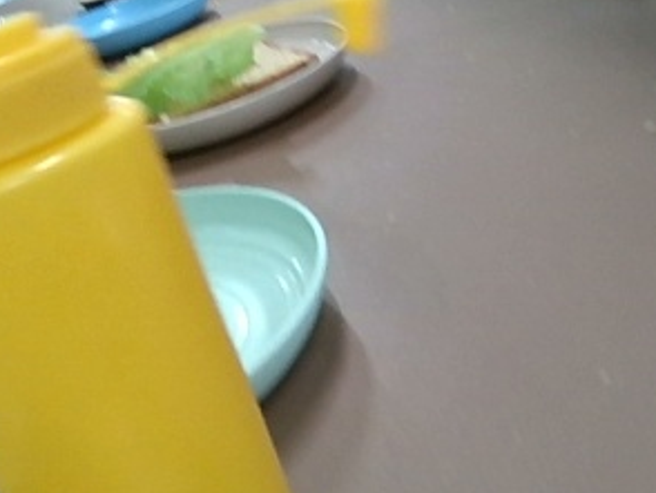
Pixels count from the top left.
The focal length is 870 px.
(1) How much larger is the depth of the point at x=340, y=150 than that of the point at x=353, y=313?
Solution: Roughly 0.146 metres.
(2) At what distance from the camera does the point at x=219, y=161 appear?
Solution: Roughly 0.508 metres.
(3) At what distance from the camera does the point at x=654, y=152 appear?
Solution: Roughly 0.365 metres.
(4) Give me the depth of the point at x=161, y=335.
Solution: Roughly 0.122 metres.
